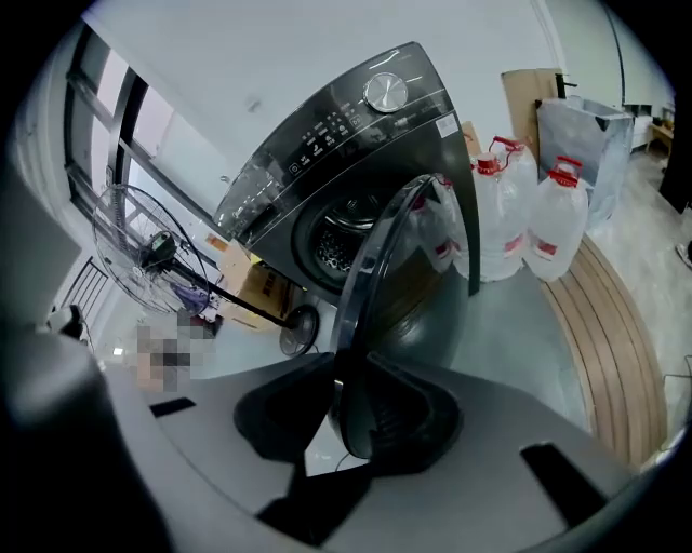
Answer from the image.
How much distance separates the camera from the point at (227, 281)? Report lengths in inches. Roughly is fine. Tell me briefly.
The point at (227, 281) appears at a camera distance of 54 in.
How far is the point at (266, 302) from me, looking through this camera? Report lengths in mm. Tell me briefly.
Looking through the camera, the point at (266, 302) is about 1268 mm away.
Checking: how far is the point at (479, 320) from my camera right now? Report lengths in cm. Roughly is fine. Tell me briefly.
In camera coordinates, the point at (479, 320) has a depth of 59 cm.
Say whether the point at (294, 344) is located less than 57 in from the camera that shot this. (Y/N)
Y
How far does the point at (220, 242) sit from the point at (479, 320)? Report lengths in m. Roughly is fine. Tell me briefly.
The estimated distance from the point at (220, 242) to the point at (479, 320) is 2.11 m.
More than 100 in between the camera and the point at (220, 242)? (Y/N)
N
